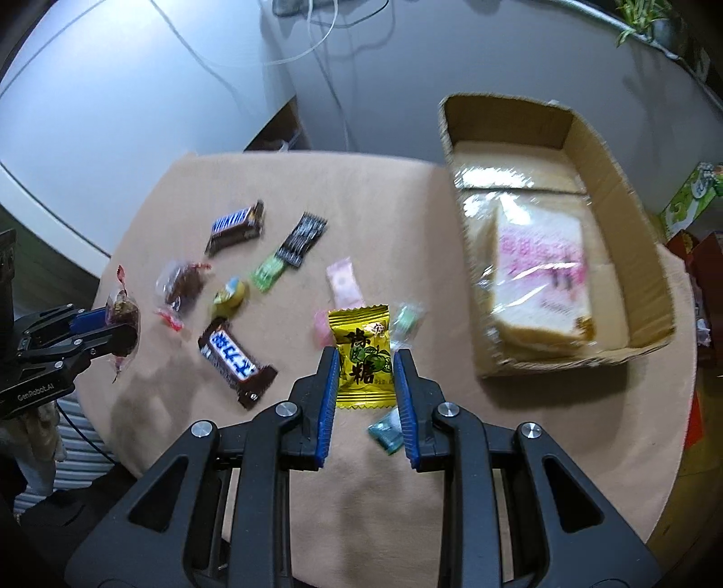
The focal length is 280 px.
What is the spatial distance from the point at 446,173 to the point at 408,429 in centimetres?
25.2

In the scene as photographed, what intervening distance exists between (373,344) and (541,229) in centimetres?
15.2

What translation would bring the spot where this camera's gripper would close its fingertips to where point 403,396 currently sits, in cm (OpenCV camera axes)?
(1.3, 0.2, -3.9)

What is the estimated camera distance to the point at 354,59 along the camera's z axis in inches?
19.38

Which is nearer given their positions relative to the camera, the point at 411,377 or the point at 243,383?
the point at 411,377

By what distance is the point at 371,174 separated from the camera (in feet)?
0.896

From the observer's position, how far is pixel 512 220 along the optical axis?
180 millimetres

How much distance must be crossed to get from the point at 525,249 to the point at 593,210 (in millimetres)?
143

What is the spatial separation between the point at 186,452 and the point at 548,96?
27.68 inches

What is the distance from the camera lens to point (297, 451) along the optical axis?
0.065 m

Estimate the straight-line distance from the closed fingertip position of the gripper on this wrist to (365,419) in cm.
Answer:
8.0

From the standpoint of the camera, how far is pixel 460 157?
0.842 feet

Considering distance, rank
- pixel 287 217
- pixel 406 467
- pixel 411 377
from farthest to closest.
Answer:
1. pixel 287 217
2. pixel 406 467
3. pixel 411 377

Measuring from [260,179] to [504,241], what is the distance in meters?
0.274

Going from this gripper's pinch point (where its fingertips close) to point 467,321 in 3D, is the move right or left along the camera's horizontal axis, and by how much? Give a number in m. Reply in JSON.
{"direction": "right", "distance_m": 0.077}

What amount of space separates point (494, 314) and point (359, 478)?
0.146 m

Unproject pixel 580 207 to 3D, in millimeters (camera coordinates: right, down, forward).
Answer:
(222, -79, 211)

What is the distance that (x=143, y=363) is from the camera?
23.1 cm

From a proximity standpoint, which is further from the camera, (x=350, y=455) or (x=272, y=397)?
(x=272, y=397)

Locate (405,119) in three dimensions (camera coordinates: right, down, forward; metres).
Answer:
(0.107, -0.424, 0.614)

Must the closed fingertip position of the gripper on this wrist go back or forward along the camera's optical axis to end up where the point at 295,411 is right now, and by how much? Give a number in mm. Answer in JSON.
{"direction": "back", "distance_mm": 53}

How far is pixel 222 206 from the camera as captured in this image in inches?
11.72

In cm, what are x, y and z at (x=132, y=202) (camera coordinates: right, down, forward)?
(-39.9, -14.4, 34.2)

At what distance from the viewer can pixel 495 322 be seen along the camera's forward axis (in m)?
0.158

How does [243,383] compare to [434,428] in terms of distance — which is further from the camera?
[243,383]

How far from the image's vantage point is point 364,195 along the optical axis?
26.3 centimetres

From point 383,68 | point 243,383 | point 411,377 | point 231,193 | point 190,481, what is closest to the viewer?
point 190,481
